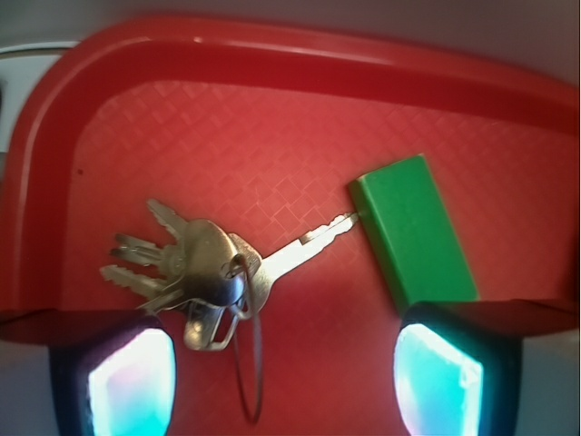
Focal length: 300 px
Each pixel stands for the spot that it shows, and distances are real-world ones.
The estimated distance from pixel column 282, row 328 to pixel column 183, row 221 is 2 in.
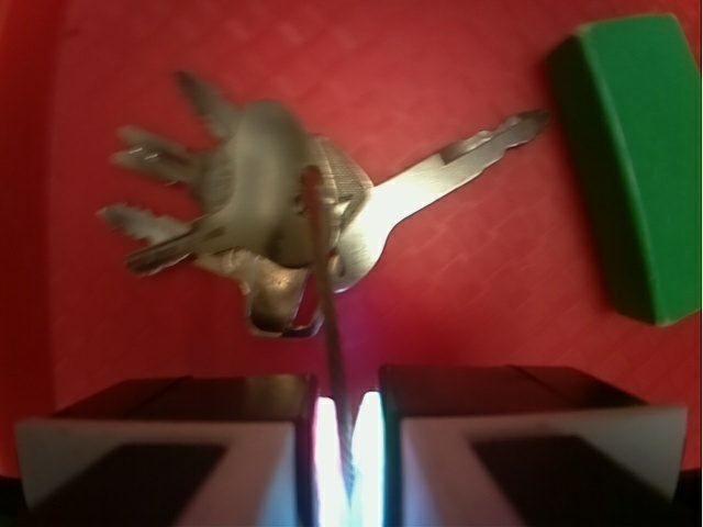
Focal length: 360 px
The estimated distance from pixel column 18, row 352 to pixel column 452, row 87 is 5 in.
